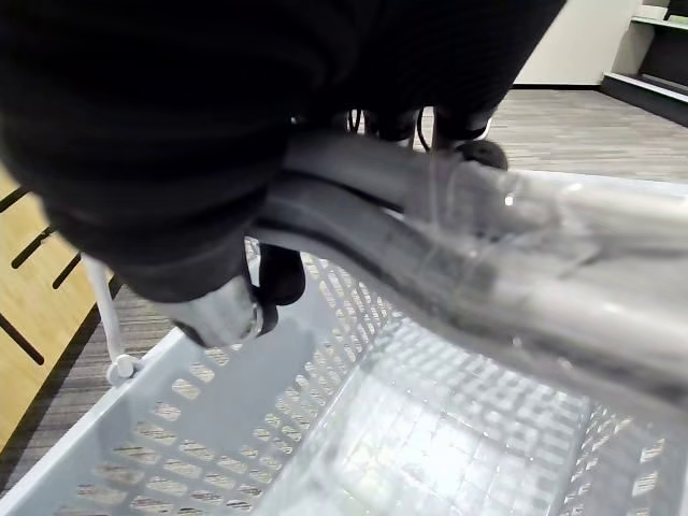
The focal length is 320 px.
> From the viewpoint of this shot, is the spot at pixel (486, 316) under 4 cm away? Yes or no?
No
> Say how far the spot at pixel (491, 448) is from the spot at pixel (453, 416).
About 3.8 cm apart.
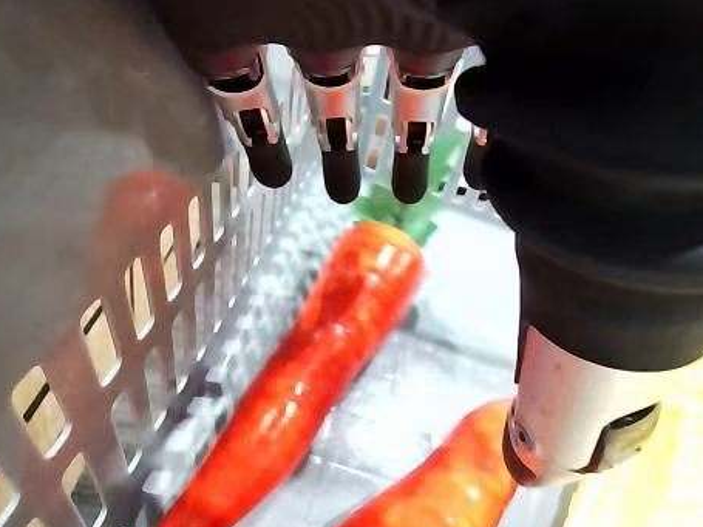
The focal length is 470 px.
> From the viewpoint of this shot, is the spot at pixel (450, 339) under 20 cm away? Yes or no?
No
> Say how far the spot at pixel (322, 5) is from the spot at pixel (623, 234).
About 5.9 cm apart.
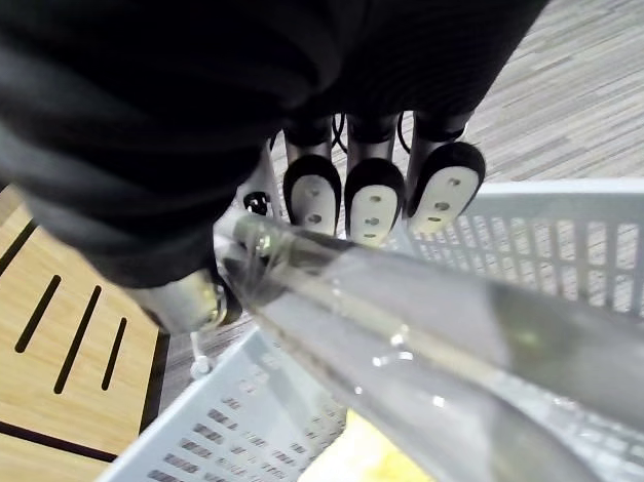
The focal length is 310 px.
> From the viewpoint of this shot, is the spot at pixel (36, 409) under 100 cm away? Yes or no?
Yes
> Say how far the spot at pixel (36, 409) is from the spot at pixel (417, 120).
About 93.6 cm apart.
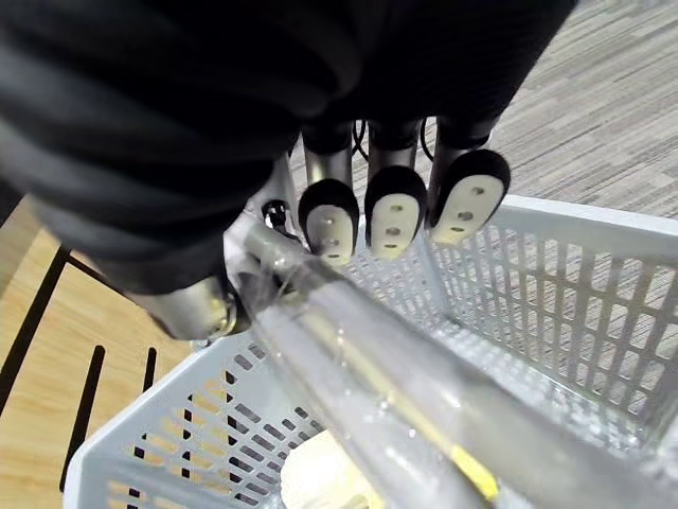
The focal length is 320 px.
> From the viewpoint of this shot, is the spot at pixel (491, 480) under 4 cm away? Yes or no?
No
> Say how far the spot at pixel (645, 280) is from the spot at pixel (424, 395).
About 19.8 cm apart.
